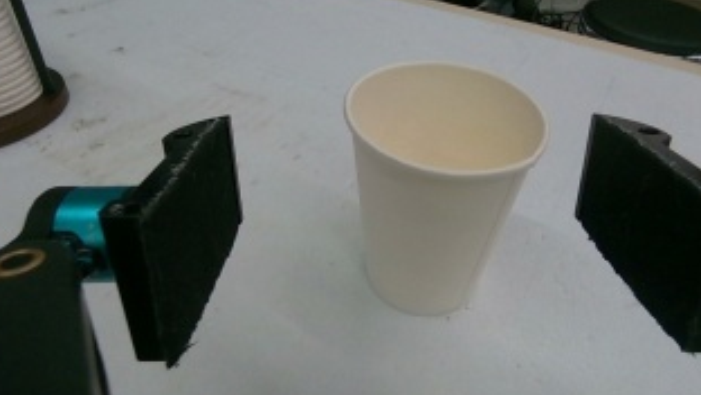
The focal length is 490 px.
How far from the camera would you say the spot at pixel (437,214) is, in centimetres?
16.3
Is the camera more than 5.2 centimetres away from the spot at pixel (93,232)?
Yes
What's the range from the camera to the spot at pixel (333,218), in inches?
10.3
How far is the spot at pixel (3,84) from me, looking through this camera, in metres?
0.306
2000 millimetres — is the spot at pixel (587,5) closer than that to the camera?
Yes
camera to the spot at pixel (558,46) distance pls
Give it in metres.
0.428
